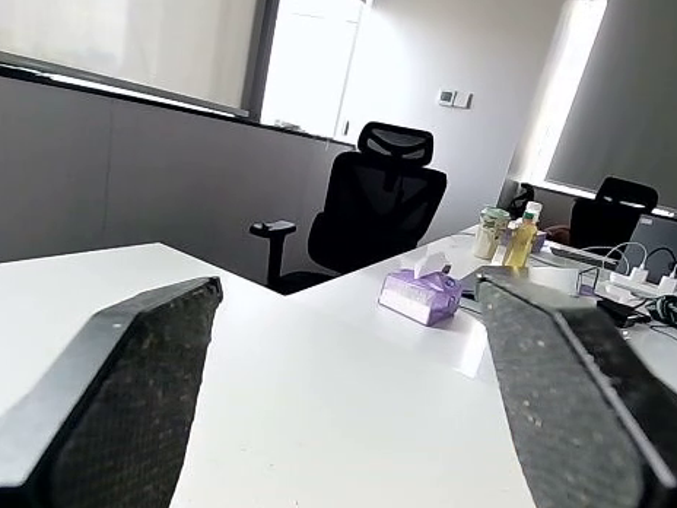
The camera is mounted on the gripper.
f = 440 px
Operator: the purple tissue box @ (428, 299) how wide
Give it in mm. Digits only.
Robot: 78
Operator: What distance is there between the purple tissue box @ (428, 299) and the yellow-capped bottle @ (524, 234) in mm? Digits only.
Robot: 620
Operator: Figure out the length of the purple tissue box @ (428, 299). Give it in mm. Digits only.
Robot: 125
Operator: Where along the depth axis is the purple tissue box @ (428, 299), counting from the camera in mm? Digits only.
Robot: 687
